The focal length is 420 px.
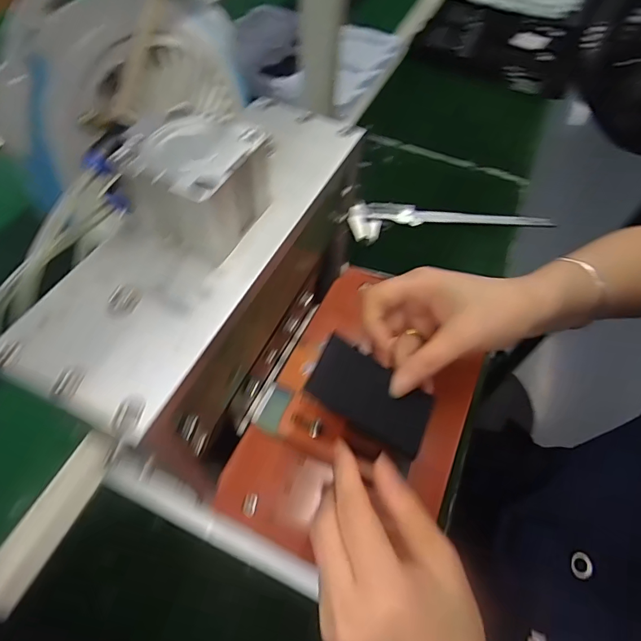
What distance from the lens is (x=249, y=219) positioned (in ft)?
0.728

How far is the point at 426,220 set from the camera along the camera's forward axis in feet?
1.924

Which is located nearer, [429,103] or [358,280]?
[358,280]

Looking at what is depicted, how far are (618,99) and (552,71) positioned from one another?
21.5cm

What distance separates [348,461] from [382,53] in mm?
865

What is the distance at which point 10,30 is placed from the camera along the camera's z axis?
1.051 feet

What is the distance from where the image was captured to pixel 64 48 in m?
0.335

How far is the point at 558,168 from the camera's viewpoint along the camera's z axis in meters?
0.640

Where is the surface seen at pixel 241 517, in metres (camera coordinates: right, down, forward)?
(-0.050, 0.125, 0.268)

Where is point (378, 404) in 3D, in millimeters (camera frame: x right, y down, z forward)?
(39, 55, 279)

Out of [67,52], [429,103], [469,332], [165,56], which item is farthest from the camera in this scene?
[429,103]

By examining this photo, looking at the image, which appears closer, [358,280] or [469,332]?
[469,332]

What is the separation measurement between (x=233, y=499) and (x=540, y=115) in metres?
0.897

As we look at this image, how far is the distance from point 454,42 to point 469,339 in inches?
34.74

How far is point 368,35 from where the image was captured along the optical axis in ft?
2.715

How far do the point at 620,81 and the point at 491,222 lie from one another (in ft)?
0.955

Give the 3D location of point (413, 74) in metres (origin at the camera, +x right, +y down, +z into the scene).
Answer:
(0.188, -0.496, 0.851)

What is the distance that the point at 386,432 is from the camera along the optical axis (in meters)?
0.276

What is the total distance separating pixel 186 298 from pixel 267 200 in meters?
0.072

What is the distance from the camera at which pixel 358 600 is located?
0.189 metres

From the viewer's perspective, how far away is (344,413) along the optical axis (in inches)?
10.89

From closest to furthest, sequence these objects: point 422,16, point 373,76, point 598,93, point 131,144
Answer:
1. point 131,144
2. point 598,93
3. point 373,76
4. point 422,16

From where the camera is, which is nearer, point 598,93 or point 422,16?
point 598,93
